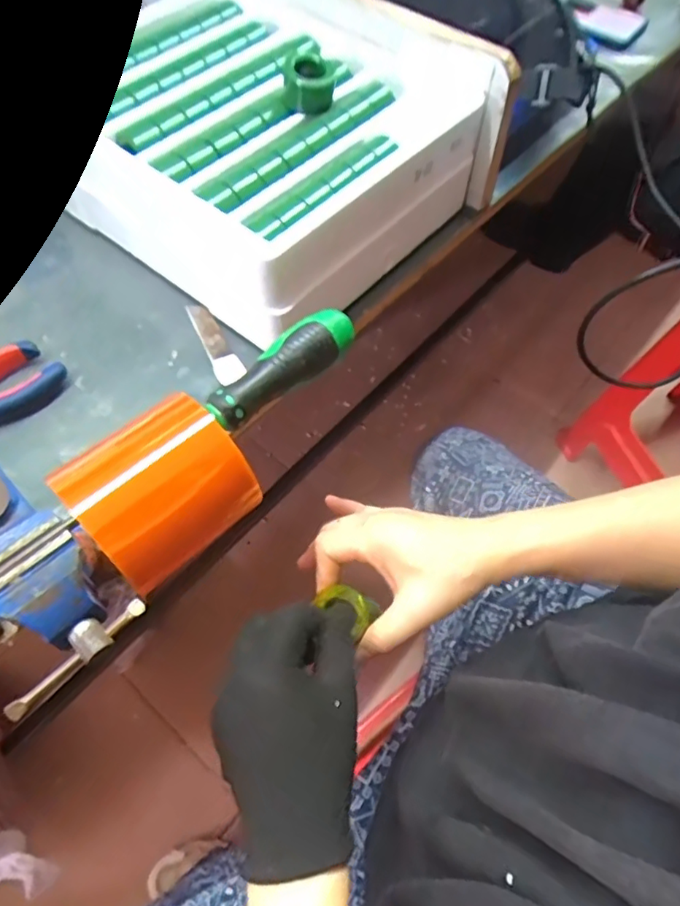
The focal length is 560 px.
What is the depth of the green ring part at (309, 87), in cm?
45.4
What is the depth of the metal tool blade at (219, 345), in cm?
45.1
